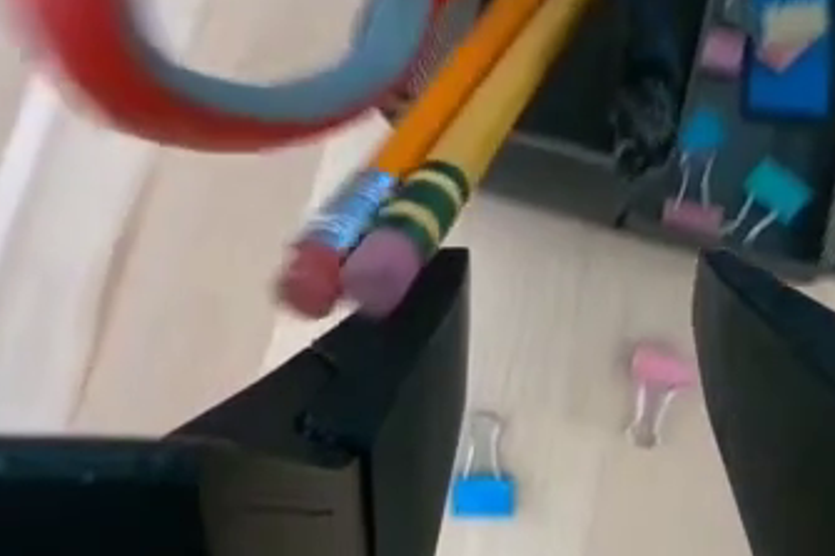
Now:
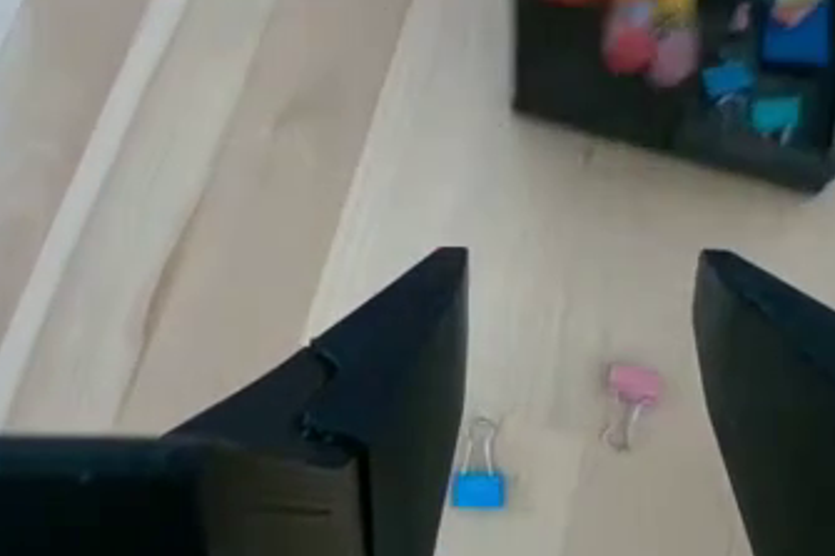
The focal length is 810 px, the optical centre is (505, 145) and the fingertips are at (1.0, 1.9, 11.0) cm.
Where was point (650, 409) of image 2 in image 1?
[681, 397]
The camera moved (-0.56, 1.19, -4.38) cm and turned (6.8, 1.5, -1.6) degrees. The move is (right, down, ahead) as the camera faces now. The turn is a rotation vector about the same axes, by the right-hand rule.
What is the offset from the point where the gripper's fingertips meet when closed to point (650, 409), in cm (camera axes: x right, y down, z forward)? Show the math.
Same point in image 1: (681, 397)
Lens distortion: small
With the camera's turn undone = (681, 397) rotated by (-6.8, -1.5, 1.6) degrees = (658, 510)
Shift in y = 510 − 409 = 101 px
Pixels from centre = 510 − 145 = 365 px
Depth = (focal length × move down − pixels from centre × move ahead) / shift = (810 × 1.19 − 365 × (-4.38)) / 101 = (963.9 − (-1598.7)) / 101 = 2562.6 / 101 = 25.4 cm
Right of the camera = (x − centre x) × depth / focal length = (650 − 505) × 25.4 / 810 = 4.5 cm
Down from the camera = (y − centre y) × depth / focal length = (409 − 145) × 25.4 / 810 = 8.3 cm
Offset = (right, down, depth) − fingertips = (4.5, 8.3, 25.4) − (1.0, 1.9, 11.0) = (3.5, 6.4, 14.4) cm
Is that point where the fingertips would close? no
